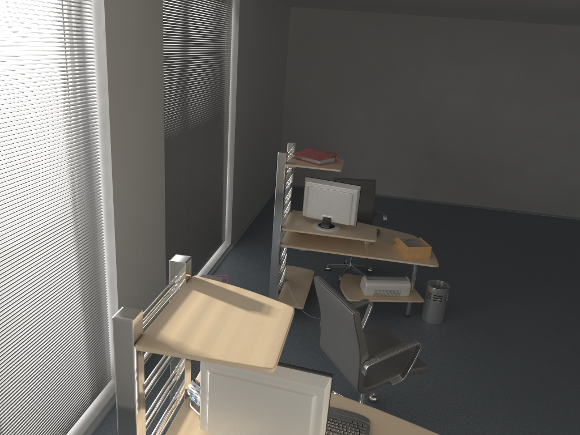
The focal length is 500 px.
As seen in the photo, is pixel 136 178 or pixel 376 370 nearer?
pixel 376 370

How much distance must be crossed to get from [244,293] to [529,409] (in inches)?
112

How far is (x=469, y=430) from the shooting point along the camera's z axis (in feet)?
11.4

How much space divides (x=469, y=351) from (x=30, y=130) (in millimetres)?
3814

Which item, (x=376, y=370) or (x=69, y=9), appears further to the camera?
(x=376, y=370)

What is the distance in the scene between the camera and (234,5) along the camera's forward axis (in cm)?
534

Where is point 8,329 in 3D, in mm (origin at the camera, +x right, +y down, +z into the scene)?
(-1358, 542, 2421)

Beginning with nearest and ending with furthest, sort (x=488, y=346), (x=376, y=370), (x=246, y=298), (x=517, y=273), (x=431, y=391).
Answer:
(x=246, y=298) < (x=376, y=370) < (x=431, y=391) < (x=488, y=346) < (x=517, y=273)

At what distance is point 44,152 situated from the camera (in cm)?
252

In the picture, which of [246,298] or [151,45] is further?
[151,45]

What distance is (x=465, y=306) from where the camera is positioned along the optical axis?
5.20m

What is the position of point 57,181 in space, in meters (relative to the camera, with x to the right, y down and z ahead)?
(-1.23, -0.19, 2.66)

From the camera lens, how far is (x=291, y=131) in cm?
879

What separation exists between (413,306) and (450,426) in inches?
67.6

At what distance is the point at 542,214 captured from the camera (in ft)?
27.8

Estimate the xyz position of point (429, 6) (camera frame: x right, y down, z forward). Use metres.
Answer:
(1.73, -2.61, 6.22)

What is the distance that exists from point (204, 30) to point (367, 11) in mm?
4139

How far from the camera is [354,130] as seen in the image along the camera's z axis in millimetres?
8600

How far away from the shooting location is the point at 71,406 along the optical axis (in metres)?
3.08

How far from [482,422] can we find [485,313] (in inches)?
67.4

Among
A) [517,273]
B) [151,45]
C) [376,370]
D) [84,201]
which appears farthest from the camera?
[517,273]

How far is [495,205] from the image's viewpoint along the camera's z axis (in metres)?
8.59

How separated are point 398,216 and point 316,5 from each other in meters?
3.42
